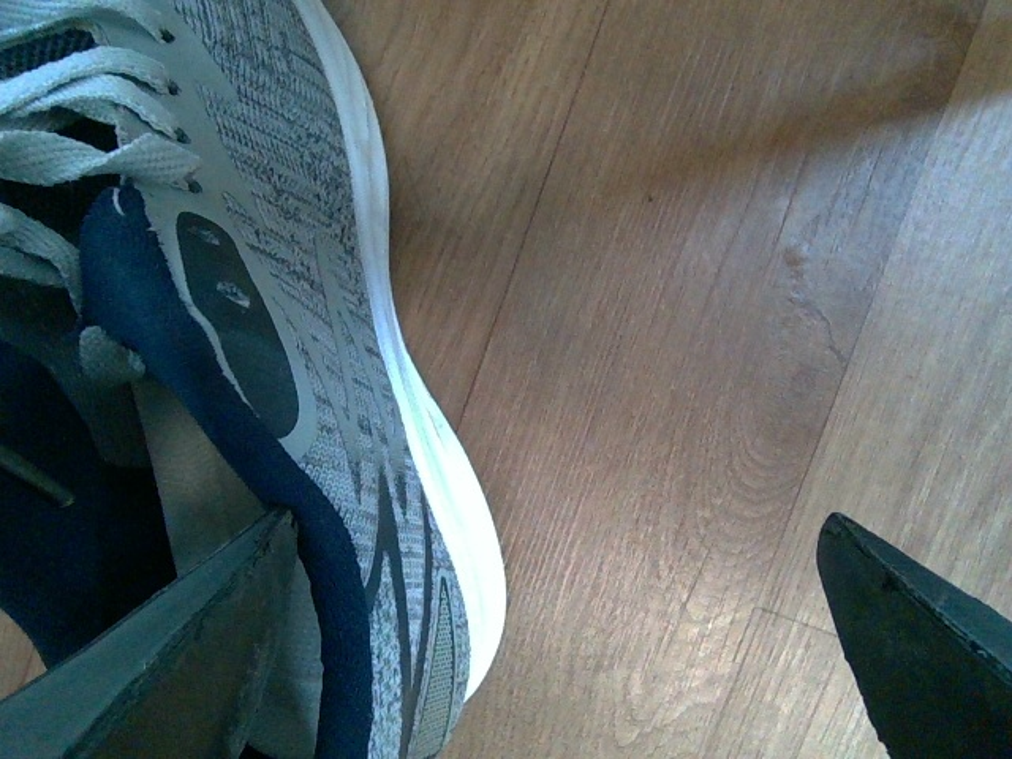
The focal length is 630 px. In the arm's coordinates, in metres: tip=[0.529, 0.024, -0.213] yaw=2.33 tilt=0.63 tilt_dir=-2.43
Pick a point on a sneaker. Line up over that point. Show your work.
Sneaker: pixel (209, 264)
Going straight down, the gripper lands at: (518, 493)
Error right in the image ≈ -0.056 m
Error up in the image ≈ 0.040 m
Image right, in the arm's axes = (cos(yaw), sin(yaw)) = (cos(2.33), sin(2.33)) = (-0.688, 0.725)
Image up, in the arm's axes = (-sin(yaw), cos(yaw)) = (-0.725, -0.688)
Move = error right × image right + error up × image up = -0.056 × (-0.688, 0.725) + 0.040 × (-0.725, -0.688) = (0.010, -0.068) m
New position = tip + move = (0.529, 0.024) + (0.010, -0.068) = (0.539, -0.044) m
Distance to move = √(0.010² + (-0.068)²) = 0.069 m
Lined up before moving (within 0.02 m)? 0.069 ≥ 0.02, so no
